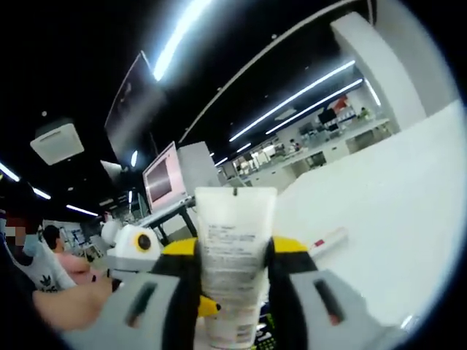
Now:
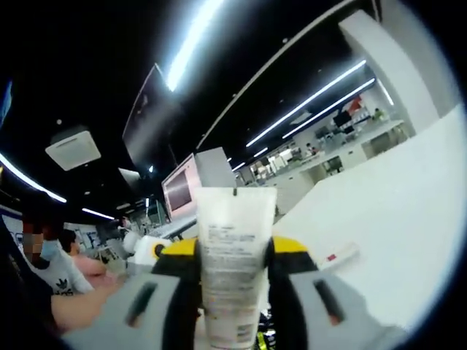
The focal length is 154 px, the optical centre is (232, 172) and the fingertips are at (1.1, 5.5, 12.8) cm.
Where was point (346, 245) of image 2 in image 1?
[334, 230]
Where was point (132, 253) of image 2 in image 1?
[112, 245]
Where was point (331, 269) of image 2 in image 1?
[320, 257]
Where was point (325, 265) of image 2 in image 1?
[314, 252]
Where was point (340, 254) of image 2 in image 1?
[328, 240]
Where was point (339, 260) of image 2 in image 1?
[327, 246]
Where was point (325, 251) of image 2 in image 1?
[311, 238]
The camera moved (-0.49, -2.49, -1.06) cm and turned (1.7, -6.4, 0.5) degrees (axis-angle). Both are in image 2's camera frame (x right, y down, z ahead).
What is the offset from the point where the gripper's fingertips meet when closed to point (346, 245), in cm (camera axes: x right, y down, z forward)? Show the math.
Same point in image 1: (334, 230)
Lens distortion: too large to triangulate
Depth by eye ≈ 22.5 cm
Right of the camera ≈ 23.5 cm
Down from the camera ≈ 15.0 cm
From the fingertips = (right, down, depth) − fingertips = (23.5, 15.0, 22.5) − (1.1, 5.5, 12.8) = (22.4, 9.5, 9.7) cm
Between the fingers? no
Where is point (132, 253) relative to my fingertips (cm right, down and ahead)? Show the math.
Same point in image 1: (112, 245)
Lens distortion: too large to triangulate
Depth by eye ≈ 17.2 cm
Right of the camera ≈ -15.1 cm
Down from the camera ≈ 12.2 cm
From the fingertips = (right, down, depth) − fingertips = (-15.1, 12.2, 17.2) − (1.1, 5.5, 12.8) = (-16.2, 6.7, 4.4) cm
Between the fingers? no
